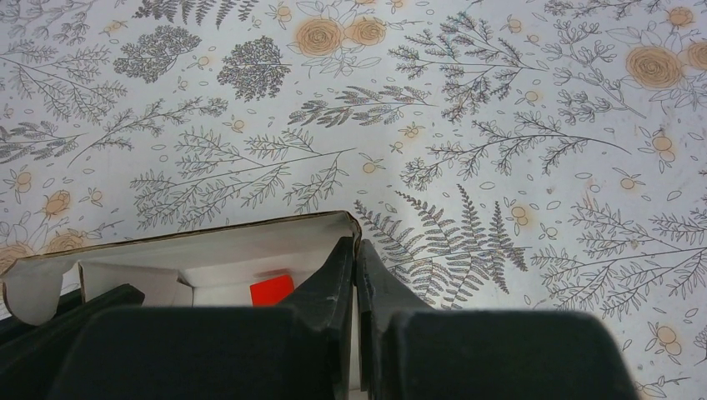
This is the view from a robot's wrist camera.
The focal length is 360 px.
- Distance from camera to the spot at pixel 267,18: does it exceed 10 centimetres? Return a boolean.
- true
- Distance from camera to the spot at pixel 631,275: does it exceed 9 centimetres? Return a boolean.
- true
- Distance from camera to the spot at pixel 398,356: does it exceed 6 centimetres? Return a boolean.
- false
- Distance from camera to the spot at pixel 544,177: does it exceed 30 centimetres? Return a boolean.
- false
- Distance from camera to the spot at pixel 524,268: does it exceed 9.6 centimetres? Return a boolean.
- true
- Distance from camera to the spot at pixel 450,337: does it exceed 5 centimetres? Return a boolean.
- false
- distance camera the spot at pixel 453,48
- 28.8 centimetres
